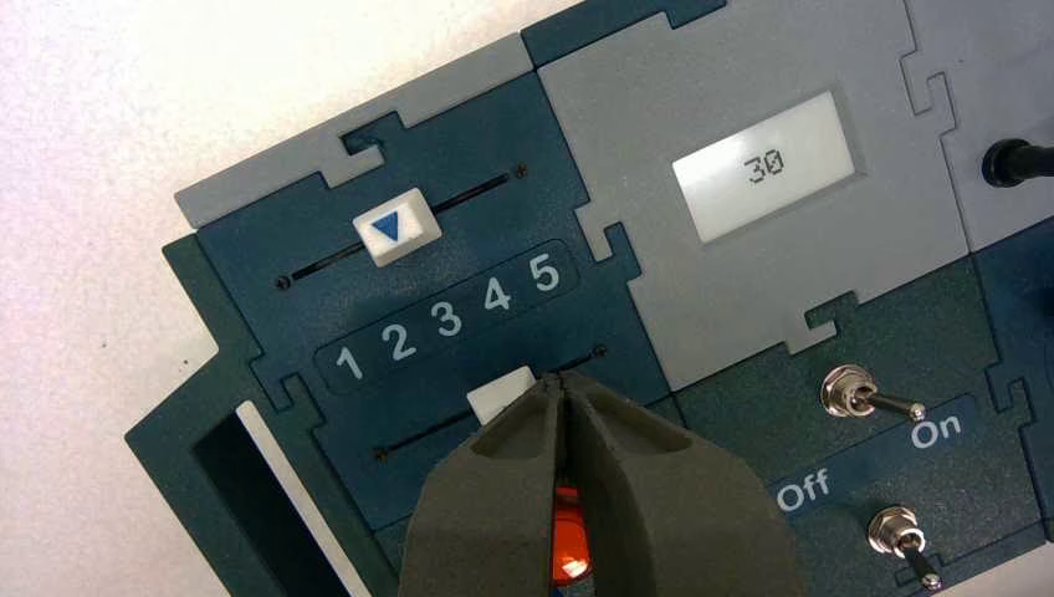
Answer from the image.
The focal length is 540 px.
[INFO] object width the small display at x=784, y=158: 2.4 cm.
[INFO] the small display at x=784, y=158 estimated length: 4.9 cm.
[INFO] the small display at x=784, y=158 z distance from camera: 15.1 cm.
